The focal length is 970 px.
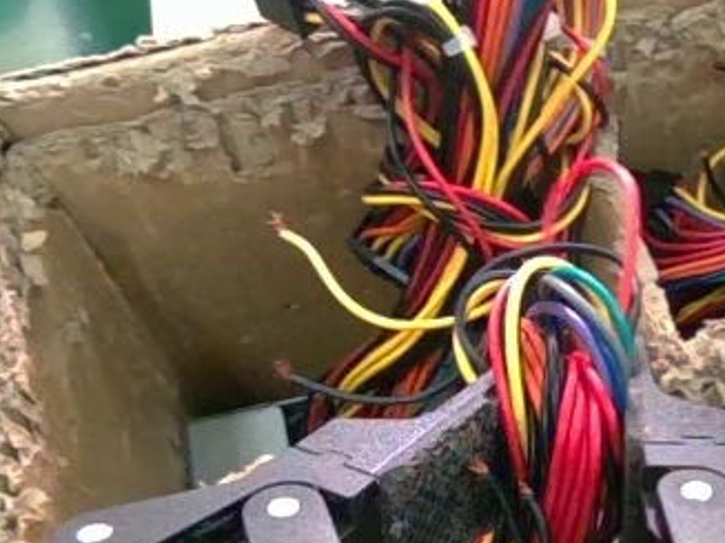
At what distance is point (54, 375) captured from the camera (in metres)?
0.223

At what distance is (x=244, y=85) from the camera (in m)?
0.227

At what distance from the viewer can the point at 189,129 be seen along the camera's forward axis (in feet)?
0.772

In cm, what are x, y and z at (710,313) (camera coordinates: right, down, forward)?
(9.2, 1.1, 24.5)

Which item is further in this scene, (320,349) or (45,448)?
(320,349)

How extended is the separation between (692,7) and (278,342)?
15.1 cm

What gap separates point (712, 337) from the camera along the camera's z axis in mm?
199

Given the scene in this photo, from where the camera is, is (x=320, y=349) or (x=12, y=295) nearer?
(x=12, y=295)

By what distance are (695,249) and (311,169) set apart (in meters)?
0.098

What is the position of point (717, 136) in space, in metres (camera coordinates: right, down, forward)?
(0.094, -0.036, 0.250)

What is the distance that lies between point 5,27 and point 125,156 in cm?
148.8

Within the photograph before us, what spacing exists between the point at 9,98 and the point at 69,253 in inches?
1.55

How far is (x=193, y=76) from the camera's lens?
226 millimetres

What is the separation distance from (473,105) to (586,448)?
8.7 cm

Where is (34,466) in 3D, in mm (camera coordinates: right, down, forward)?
(-64, 39, 200)

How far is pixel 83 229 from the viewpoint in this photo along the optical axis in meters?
0.255

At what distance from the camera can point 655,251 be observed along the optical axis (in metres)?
0.246

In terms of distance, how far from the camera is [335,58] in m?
0.221

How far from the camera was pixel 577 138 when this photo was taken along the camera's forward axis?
0.211 meters

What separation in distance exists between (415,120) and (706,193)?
3.72 inches
